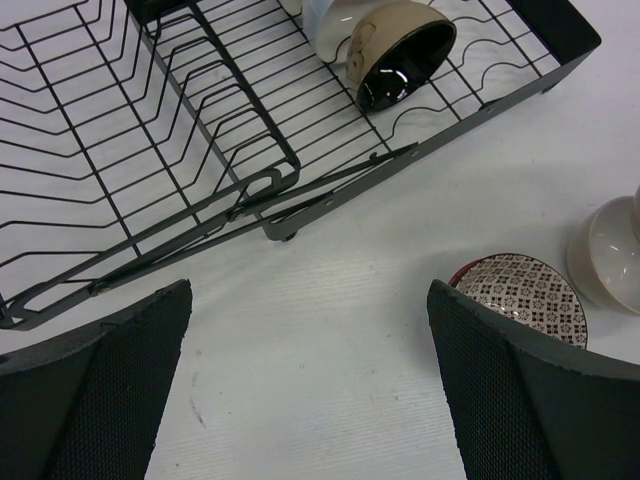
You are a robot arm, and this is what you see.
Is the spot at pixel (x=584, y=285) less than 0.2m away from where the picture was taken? no
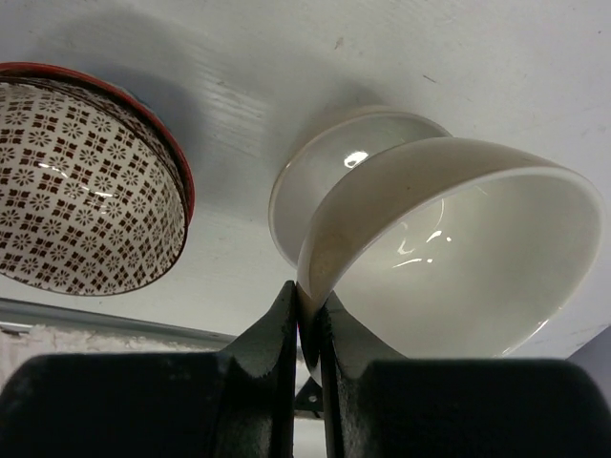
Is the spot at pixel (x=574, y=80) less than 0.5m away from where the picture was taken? yes
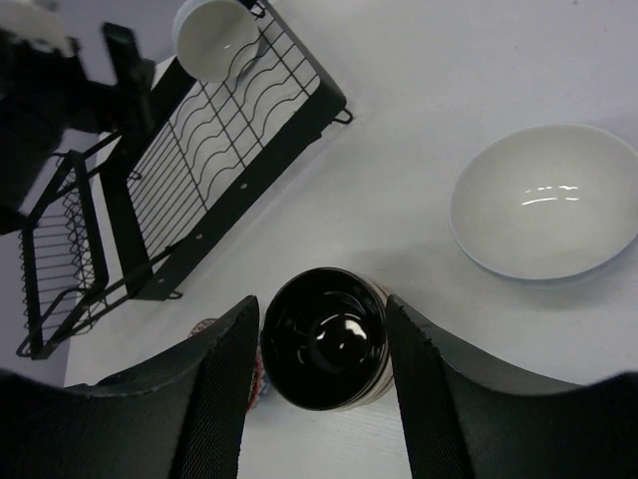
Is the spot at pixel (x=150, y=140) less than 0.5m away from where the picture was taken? no
